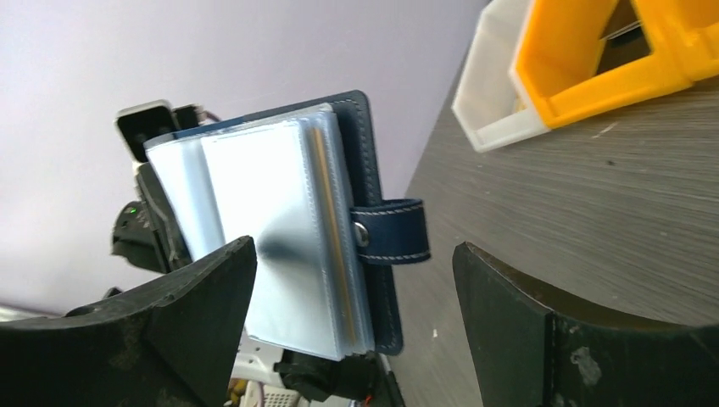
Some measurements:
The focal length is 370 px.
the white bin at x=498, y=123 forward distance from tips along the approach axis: 25 cm
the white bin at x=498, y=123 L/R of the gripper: Right
